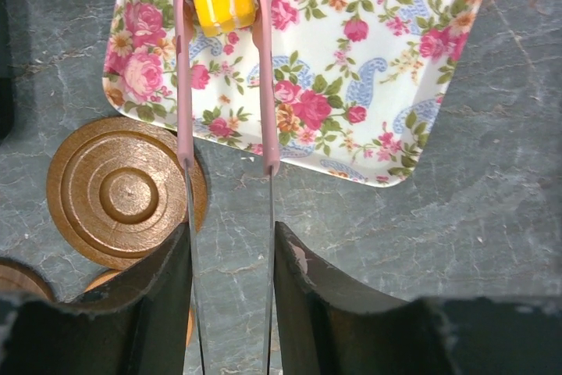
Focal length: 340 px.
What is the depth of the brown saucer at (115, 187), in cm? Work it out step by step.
Actual span ≈ 9.5 cm
Edge pixels: (48, 207), (183, 180)
Apparent span = √((183 - 48)² + (207 - 180)²) = 138 px
Distance = focal length · actual span / apparent span = 340 · 9.5 / 138 = 23.4 cm
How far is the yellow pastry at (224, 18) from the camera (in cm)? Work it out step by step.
Actual span ≈ 3.2 cm
Edge pixels: (199, 18), (254, 18)
Apparent span = 254 - 199 = 55 px
Distance = focal length · actual span / apparent span = 340 · 3.2 / 55 = 19.8 cm
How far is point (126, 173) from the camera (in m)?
0.231
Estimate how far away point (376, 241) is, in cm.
25.4
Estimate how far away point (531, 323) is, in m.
0.032
